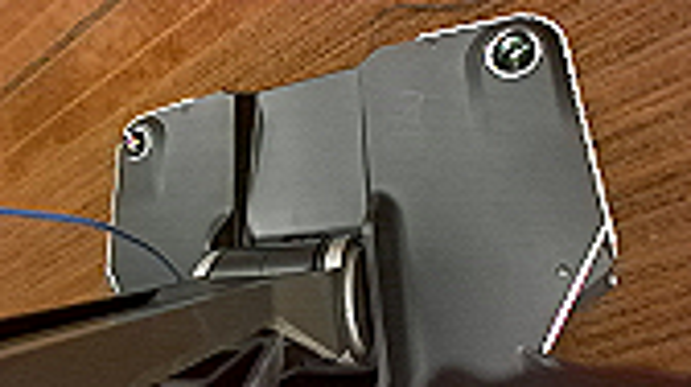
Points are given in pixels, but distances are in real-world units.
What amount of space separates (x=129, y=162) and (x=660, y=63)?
2.558 ft

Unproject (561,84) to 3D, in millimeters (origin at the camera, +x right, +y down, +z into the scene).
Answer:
(229, -116, 393)

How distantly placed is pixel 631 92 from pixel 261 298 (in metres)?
0.593

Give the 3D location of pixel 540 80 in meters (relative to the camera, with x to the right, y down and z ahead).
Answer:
(0.211, -0.122, 0.400)

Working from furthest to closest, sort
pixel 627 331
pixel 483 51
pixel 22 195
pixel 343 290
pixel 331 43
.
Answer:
pixel 22 195 > pixel 331 43 > pixel 627 331 > pixel 483 51 > pixel 343 290

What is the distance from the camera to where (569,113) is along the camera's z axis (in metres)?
0.386

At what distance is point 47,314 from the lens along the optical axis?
18.5cm

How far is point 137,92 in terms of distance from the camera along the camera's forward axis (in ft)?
2.873

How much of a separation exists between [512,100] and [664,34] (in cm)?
27.3

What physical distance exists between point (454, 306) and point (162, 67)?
82.7 centimetres

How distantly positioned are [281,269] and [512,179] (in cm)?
25.6

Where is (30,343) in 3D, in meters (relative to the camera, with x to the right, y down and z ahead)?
(-0.105, 0.050, 0.124)

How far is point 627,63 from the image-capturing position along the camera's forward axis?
1.730 ft

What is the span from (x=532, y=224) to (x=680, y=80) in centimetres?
31.3

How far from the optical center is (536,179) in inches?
15.24

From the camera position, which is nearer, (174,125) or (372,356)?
(372,356)

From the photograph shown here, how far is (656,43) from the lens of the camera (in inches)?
19.47

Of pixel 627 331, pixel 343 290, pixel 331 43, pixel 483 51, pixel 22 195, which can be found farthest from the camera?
pixel 22 195

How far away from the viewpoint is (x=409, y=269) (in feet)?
1.319

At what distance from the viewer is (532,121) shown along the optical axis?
397 millimetres

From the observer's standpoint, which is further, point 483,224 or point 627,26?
point 627,26

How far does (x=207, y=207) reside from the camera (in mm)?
520
